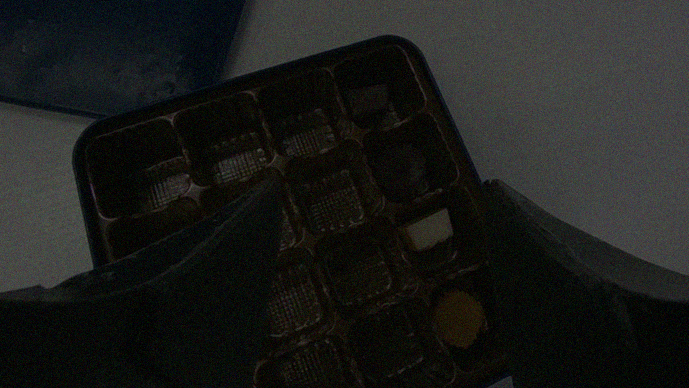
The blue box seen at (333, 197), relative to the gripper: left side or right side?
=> Easy: left.
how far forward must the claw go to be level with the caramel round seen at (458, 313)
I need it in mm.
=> 5 mm forward.
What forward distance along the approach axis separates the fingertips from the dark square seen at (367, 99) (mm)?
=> Something like 113 mm.
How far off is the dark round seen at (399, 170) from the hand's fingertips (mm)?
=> I'd put it at 130 mm.
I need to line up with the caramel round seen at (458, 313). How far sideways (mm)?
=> Approximately 40 mm to the right.
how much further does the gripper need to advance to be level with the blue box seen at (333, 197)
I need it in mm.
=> That'd be 62 mm.
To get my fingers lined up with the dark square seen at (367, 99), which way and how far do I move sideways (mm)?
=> 9 mm to the left or so.
